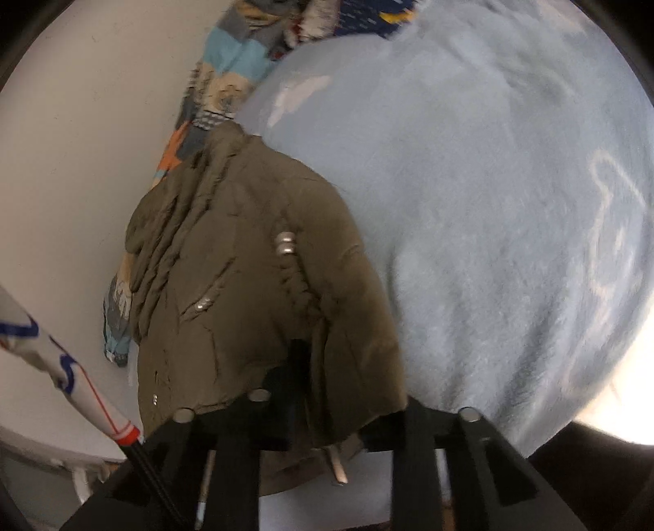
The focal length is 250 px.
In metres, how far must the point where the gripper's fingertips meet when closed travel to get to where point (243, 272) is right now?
0.101

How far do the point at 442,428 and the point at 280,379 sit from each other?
0.202 feet

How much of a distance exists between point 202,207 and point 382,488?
35.2 centimetres

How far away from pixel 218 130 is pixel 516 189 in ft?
1.431

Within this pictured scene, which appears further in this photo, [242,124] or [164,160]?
[164,160]

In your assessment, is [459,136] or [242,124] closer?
[459,136]

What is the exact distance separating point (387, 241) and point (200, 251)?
217 mm

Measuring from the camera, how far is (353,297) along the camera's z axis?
10.7cm

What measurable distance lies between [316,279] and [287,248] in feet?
0.123

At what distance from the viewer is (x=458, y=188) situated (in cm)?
11.1

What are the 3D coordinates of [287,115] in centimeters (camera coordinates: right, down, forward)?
(-5.1, -23.2, 29.3)

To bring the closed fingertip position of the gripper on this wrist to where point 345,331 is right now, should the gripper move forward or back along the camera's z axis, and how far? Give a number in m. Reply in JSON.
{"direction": "back", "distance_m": 0.026}

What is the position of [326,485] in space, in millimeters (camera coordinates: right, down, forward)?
(2, 129, 122)

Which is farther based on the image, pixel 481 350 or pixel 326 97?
pixel 326 97

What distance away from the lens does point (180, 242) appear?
1.052 ft

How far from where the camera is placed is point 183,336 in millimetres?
236

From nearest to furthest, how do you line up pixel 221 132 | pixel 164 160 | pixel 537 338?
1. pixel 537 338
2. pixel 221 132
3. pixel 164 160

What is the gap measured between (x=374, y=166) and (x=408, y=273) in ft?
0.267

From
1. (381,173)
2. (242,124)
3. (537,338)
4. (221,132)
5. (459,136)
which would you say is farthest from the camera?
(242,124)

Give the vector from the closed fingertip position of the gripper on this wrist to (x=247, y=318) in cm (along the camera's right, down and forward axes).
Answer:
(-5.6, -1.0, 4.6)

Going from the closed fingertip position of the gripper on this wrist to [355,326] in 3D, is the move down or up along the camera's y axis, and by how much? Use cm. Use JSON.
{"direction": "up", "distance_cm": 1.9}

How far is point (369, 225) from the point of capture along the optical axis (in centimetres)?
14.6

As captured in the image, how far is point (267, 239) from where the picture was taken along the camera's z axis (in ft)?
0.600

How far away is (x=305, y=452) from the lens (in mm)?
110

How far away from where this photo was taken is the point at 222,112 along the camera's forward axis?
551 mm

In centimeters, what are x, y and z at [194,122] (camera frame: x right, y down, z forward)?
(-40.2, -49.4, 59.0)

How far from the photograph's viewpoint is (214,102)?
20.80 inches
